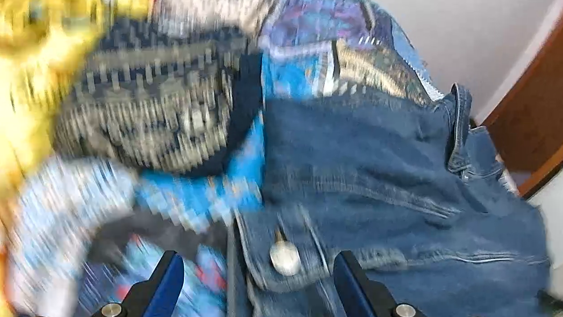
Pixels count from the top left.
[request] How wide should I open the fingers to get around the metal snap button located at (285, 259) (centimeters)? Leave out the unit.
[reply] 2.3
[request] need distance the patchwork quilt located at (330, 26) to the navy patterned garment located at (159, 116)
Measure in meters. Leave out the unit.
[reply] 0.359
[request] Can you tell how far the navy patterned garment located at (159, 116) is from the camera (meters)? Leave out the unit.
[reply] 0.250
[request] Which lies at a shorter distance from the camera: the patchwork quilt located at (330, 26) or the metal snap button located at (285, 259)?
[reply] metal snap button
